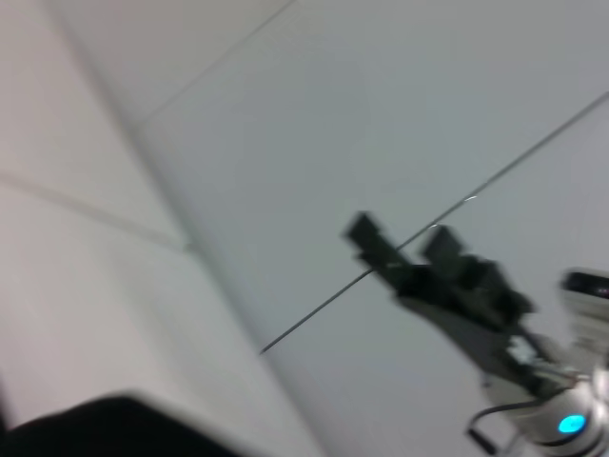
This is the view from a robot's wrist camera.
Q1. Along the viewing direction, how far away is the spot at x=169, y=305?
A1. 23.1 in.

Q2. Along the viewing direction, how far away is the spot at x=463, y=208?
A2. 28.3 in.

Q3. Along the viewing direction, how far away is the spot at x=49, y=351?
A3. 13.9 in.

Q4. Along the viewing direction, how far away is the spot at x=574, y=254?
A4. 26.9 in.

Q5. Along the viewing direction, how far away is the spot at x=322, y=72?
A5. 31.0 in.

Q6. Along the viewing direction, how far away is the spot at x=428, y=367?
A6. 27.5 in.

